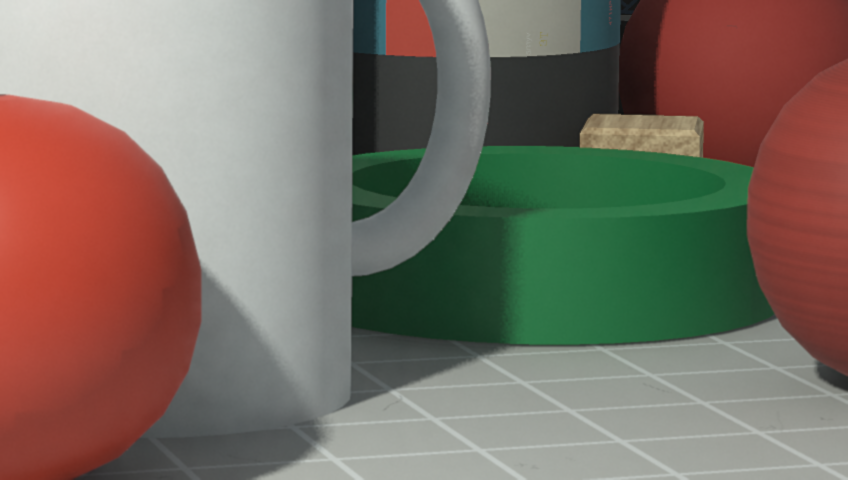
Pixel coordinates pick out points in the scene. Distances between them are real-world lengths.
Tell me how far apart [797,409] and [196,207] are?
0.112m

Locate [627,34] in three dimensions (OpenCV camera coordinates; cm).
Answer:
(4.9, -5.0, 82.7)

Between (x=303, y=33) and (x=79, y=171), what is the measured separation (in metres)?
0.073

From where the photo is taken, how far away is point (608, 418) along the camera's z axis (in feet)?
1.903

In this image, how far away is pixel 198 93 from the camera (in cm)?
55.4

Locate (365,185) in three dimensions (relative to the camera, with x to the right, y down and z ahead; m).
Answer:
(-0.012, -0.011, 0.702)

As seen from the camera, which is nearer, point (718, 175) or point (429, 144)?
point (429, 144)

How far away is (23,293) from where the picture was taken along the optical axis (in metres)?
0.493

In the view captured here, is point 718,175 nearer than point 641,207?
No

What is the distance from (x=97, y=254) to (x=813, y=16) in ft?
1.132

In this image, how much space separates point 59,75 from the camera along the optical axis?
0.554 m

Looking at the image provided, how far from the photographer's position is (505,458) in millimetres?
549

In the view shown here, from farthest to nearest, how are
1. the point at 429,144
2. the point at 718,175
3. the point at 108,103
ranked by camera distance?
the point at 718,175 > the point at 429,144 > the point at 108,103

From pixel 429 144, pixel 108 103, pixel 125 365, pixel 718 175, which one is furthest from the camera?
pixel 718 175

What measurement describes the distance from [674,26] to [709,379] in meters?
0.212

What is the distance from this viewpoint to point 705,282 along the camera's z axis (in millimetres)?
650

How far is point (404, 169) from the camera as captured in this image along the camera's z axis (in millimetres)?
713

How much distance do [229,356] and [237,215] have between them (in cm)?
2.4

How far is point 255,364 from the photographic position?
56.6 cm

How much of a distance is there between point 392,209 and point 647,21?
8.39 inches

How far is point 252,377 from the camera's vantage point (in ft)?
1.856

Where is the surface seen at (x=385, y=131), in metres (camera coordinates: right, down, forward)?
(-0.009, -0.024, 0.766)
